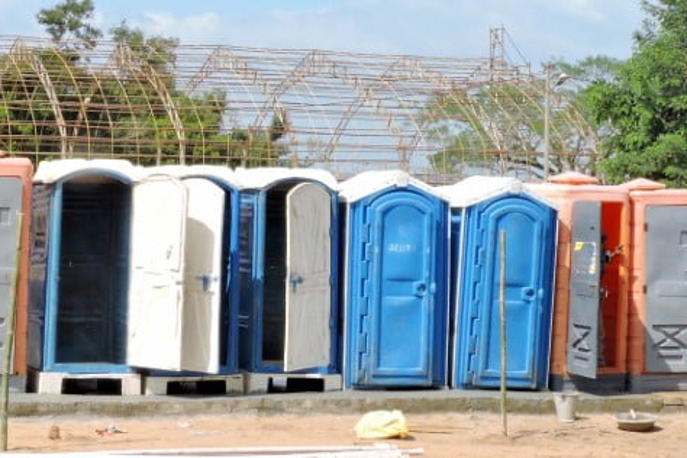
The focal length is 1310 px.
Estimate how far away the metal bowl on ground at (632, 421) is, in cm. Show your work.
Opposite edges: (614, 420), (656, 420)
True size ≈ 34.8 cm
Size in pixels = 656 - 614 = 42 px
Depth = focal length × true size / size in pixels = 1310 × 34.8 / 42 = 1085.4 cm
